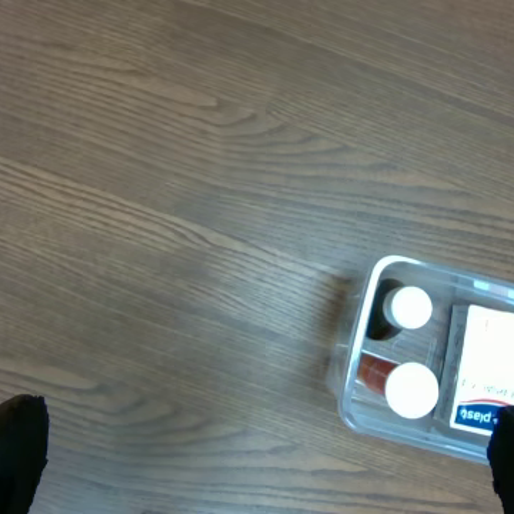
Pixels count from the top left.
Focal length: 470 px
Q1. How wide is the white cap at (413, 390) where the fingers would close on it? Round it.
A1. 3 cm

